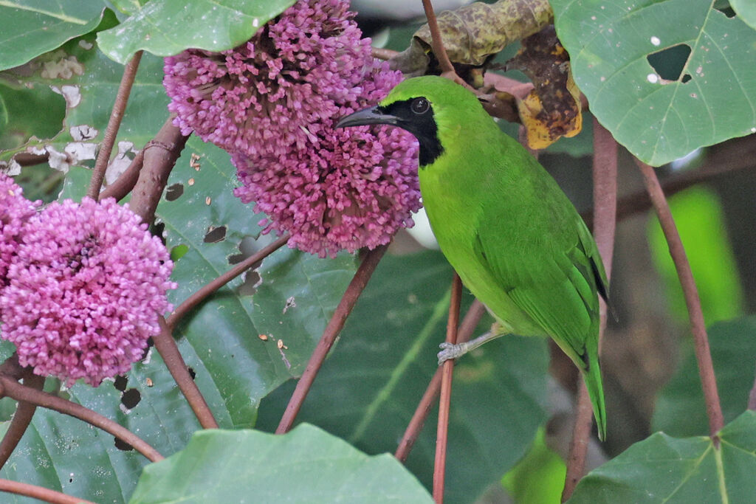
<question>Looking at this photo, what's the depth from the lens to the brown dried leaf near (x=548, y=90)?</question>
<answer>46.3 centimetres</answer>
